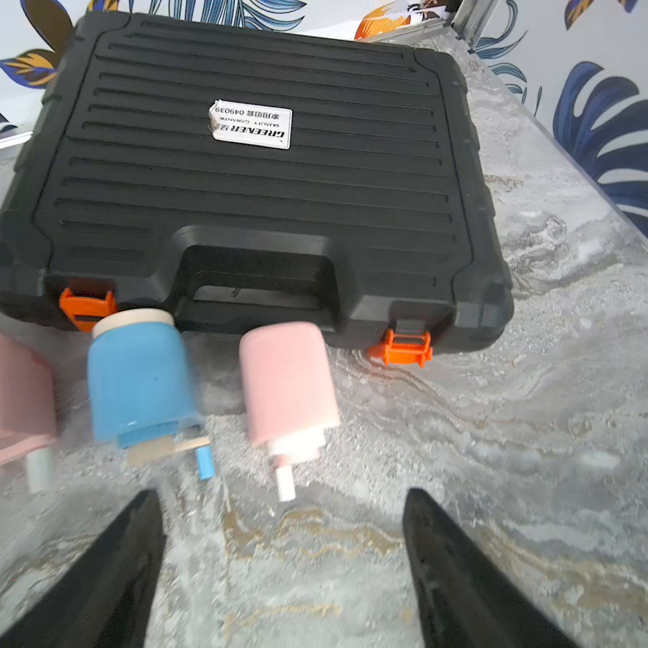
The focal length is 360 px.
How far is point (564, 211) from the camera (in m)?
0.379
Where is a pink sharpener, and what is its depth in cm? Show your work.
Pixel: (287, 374)
Opposite edges: (248, 418), (336, 403)
Size in the image = sqrt((336 - 248)**2 + (418 - 403)**2) = 89 px
Real size ~ 5.2 cm
Distance = focal length * real size / size in the image = 360 * 5.2 / 89 = 21.0 cm
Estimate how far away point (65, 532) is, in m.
0.239
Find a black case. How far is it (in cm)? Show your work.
Pixel: (348, 223)
Opposite edges: (15, 165), (490, 197)
Size in the image = sqrt((490 - 15)**2 + (197 - 165)**2) = 476 px
Real size ~ 34.8 cm
Distance = focal length * real size / size in the image = 360 * 34.8 / 476 = 26.3 cm
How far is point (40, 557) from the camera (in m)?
0.233
